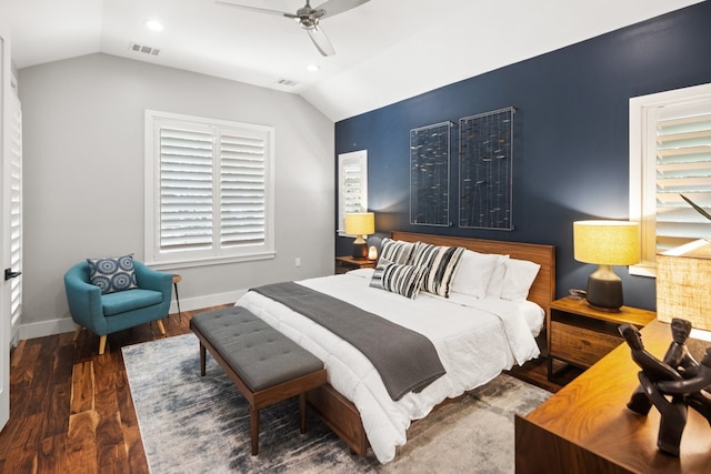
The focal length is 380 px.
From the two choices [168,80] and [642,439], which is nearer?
[642,439]

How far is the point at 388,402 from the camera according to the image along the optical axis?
2014 millimetres

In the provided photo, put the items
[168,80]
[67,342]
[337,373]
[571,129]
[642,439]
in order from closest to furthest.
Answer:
[642,439] < [337,373] < [571,129] < [67,342] < [168,80]

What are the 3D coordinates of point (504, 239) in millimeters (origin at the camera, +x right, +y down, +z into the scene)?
(1485, 22, 3729)

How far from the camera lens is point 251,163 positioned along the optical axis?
206 inches

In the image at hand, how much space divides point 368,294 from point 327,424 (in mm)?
1305

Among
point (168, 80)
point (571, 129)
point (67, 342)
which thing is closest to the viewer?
point (571, 129)

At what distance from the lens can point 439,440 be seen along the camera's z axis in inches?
88.0

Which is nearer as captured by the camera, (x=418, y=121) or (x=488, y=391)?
(x=488, y=391)

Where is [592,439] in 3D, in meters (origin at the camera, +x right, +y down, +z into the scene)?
(0.63, 0.54, 1.00)

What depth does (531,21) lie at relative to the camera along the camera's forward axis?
10.2 feet

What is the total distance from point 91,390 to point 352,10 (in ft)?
12.2

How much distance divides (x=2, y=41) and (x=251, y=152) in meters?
3.06

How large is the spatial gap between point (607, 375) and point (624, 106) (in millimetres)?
2389

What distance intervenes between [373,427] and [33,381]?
287cm

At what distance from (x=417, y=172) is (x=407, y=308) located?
2.18 meters

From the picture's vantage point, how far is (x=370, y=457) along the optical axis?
209 centimetres

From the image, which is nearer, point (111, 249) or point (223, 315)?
point (223, 315)

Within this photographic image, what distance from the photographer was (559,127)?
10.7 ft

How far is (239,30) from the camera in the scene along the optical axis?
3604 mm

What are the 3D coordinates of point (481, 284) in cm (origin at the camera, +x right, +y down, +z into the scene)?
(111, 42, 330)

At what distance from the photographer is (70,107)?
400 centimetres

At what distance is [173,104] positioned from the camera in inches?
182
